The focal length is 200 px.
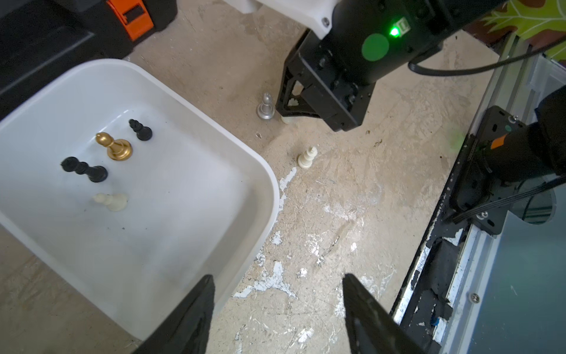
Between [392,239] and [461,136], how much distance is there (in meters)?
0.208

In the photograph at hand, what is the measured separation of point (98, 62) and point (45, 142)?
0.307 feet

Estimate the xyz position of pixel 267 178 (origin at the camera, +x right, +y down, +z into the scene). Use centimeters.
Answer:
(-1.4, 0.4, 19.7)

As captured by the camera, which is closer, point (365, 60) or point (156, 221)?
point (365, 60)

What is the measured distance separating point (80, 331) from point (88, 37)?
29.3cm

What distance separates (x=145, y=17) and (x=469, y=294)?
0.531 m

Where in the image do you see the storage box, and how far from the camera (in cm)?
[214,138], 21.5 cm

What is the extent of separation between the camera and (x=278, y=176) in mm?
260

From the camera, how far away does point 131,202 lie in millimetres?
227

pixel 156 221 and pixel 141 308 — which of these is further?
pixel 156 221

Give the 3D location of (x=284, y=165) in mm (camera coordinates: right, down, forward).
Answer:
(4, -10, 266)

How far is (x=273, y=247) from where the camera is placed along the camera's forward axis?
235 mm

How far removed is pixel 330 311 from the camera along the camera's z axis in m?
0.225

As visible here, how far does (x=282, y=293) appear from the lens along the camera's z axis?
22.4 cm

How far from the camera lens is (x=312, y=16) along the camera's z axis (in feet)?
0.407

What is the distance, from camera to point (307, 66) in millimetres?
124

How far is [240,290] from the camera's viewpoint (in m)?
0.219

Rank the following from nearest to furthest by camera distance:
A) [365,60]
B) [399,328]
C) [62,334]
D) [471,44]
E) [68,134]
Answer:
1. [399,328]
2. [365,60]
3. [62,334]
4. [68,134]
5. [471,44]
